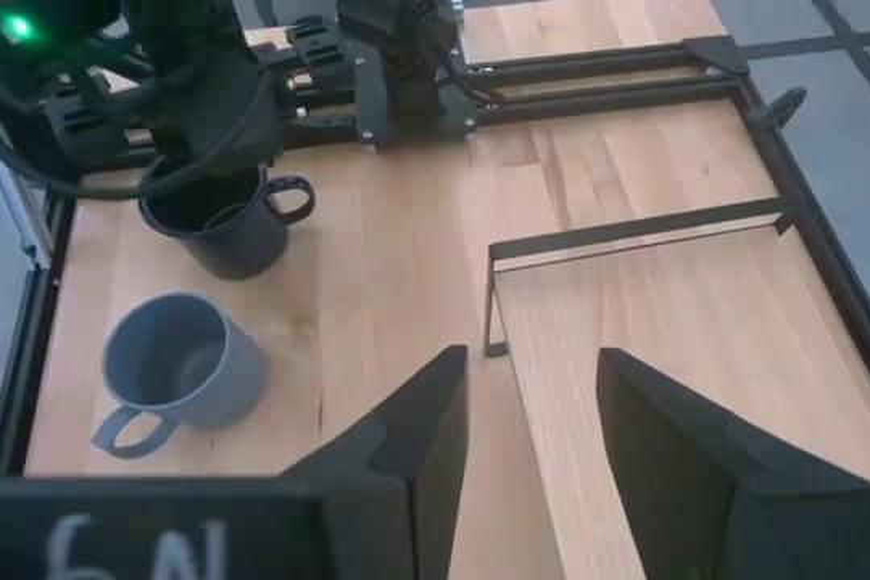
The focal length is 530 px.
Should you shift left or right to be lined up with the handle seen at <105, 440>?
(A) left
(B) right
A
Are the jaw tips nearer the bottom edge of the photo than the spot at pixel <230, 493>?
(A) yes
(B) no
B
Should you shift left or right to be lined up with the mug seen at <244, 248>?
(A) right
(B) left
B
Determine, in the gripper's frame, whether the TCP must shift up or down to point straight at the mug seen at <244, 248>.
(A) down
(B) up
A
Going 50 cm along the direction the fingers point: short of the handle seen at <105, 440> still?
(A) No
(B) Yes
A
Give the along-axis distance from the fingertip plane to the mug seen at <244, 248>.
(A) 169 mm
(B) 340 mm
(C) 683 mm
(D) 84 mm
B
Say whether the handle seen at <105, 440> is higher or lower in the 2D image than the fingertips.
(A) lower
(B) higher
A
